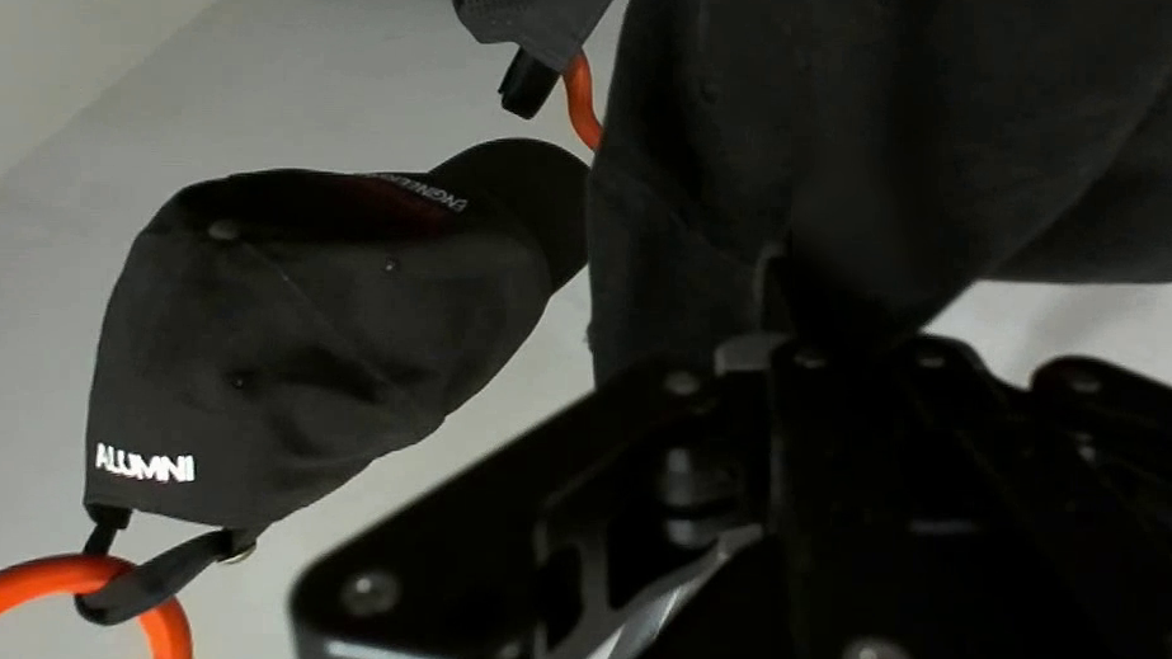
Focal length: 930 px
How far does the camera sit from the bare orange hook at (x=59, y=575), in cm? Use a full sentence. The bare orange hook at (x=59, y=575) is at a depth of 35.9 cm.
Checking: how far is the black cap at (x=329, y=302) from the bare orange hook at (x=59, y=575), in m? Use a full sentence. The actual distance between the black cap at (x=329, y=302) and the bare orange hook at (x=59, y=575) is close to 0.147 m.
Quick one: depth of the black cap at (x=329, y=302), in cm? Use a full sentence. From where the picture was taken, the black cap at (x=329, y=302) is about 36.3 cm away.
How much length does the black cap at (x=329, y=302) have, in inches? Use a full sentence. Physically, the black cap at (x=329, y=302) is about 11.0 in in length.
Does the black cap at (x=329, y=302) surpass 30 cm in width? No.
